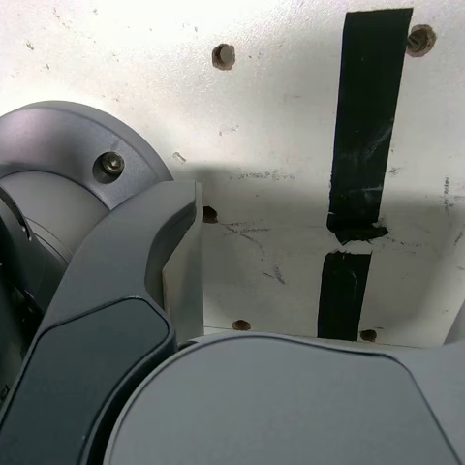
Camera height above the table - 0.142 meters
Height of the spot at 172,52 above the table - 0.000 meters
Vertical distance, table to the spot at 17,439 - 0.119 meters
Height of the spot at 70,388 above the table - 0.110 meters
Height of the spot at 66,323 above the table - 0.097 meters
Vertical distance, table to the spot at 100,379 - 0.107 meters
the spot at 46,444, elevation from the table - 0.118 meters
